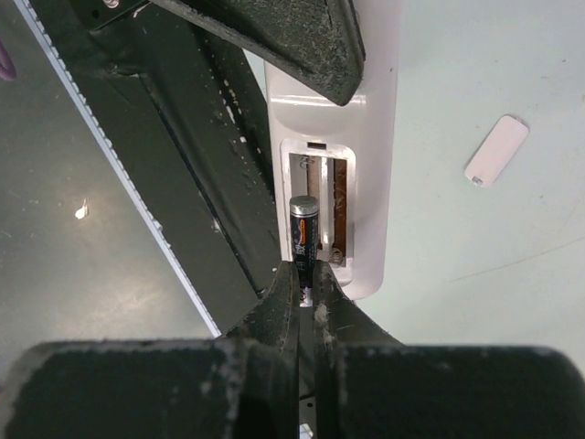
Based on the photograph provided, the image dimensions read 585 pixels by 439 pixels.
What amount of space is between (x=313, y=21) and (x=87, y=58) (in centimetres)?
31.9

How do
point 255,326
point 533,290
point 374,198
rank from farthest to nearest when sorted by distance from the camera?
point 533,290, point 374,198, point 255,326

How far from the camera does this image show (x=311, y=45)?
0.348 ft

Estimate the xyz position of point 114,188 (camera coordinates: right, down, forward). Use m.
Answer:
(-0.171, -0.030, 0.386)

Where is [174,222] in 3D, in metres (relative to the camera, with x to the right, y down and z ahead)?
(-0.115, 0.003, 0.388)

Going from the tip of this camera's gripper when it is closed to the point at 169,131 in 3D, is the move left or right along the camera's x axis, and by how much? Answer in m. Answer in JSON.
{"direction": "left", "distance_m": 0.117}

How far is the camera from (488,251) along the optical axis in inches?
14.21

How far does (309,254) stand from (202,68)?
0.857ft

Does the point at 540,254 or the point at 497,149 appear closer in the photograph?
the point at 497,149

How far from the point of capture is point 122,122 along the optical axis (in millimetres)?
363

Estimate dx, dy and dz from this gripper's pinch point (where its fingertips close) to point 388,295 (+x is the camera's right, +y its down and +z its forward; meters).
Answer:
(0.091, 0.059, 0.240)

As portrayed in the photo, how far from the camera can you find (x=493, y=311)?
1.247 ft

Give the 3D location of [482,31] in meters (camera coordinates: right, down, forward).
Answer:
(0.151, -0.149, 0.304)

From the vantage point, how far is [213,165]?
1.205 feet

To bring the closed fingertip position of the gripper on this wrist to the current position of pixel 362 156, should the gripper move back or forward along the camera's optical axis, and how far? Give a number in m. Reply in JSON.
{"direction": "back", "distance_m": 0.021}

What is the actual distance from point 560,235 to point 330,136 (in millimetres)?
324

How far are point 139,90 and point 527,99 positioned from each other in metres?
0.331

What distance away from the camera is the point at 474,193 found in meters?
0.345

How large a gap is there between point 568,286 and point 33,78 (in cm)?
53.3

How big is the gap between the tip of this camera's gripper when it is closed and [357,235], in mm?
22

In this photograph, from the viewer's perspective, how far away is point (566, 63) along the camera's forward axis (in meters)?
0.303

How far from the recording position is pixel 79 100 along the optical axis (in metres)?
0.363

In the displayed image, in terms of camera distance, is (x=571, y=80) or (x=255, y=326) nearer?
(x=255, y=326)

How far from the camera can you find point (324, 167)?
139 millimetres

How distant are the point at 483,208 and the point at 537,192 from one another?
0.047 metres

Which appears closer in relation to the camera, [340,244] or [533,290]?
[340,244]

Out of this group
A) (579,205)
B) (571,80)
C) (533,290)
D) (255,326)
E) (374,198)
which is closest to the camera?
(255,326)
